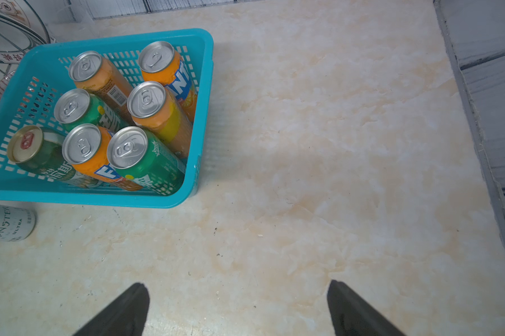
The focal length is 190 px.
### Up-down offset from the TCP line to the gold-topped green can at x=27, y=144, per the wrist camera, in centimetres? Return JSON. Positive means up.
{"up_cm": 1.0}

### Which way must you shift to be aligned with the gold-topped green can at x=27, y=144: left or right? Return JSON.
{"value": "left"}

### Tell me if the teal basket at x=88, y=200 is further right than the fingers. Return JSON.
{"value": false}

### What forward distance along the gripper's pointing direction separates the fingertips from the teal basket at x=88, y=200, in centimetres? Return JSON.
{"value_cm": 13.3}

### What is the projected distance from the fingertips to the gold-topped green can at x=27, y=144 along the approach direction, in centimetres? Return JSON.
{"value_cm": 18.7}

